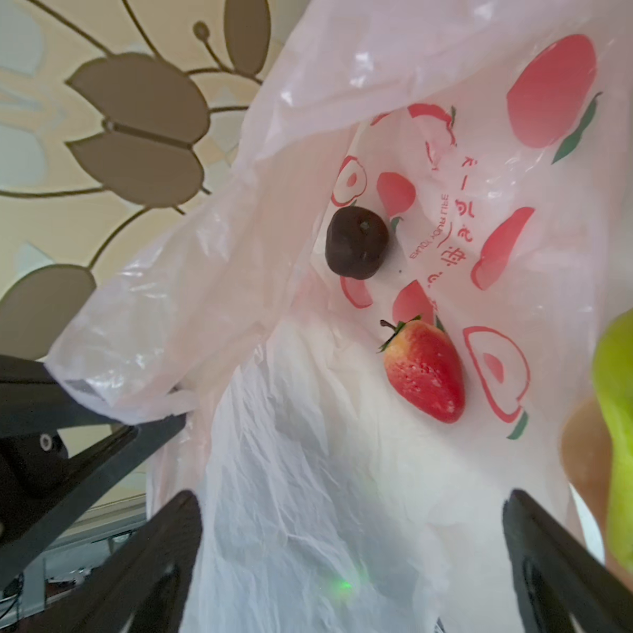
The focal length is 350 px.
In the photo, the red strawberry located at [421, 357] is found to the right of the gripper.
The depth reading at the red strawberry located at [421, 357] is 26.7 cm.
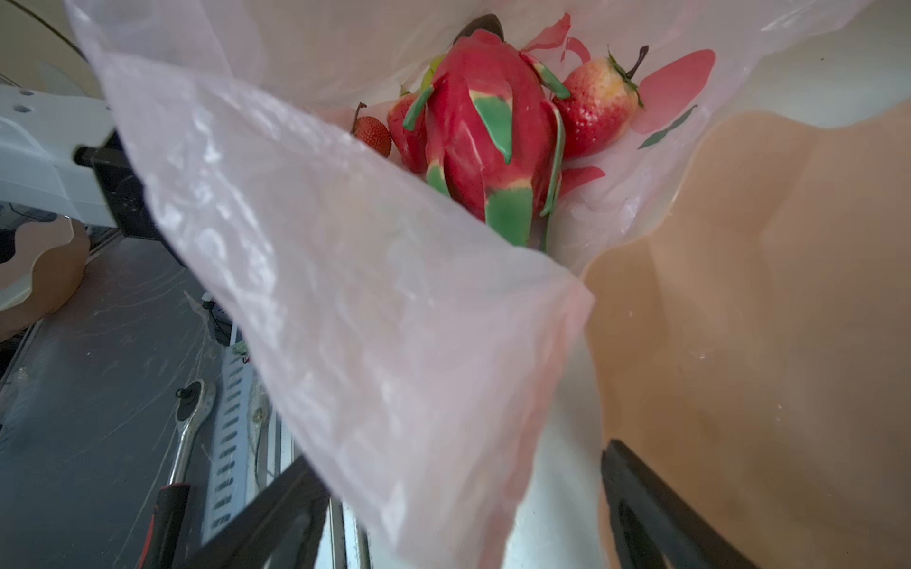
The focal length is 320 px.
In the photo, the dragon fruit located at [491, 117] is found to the right of the gripper.
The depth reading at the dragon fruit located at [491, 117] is 18.3 cm.
